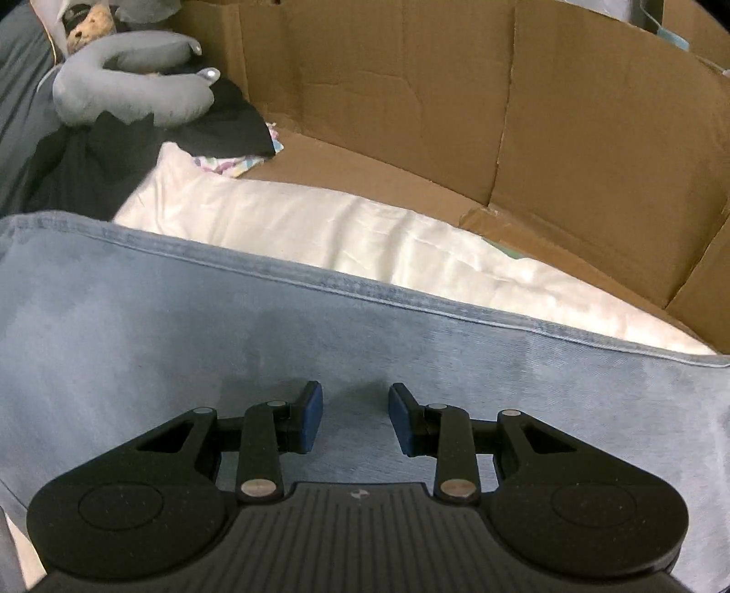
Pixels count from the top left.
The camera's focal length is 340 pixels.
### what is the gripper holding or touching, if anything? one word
nothing

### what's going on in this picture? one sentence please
a black two-fingered gripper is over a blue-grey fabric surface, with white cloth, cardboard, a grey neck pillow and some dark fabric behind it.

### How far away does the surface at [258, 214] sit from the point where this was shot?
0.289 m.

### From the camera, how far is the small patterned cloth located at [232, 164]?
0.376 m.

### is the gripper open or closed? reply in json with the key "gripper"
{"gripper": "open"}

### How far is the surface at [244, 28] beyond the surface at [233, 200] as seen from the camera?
0.050 m.

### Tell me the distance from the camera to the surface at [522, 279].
0.233 m.

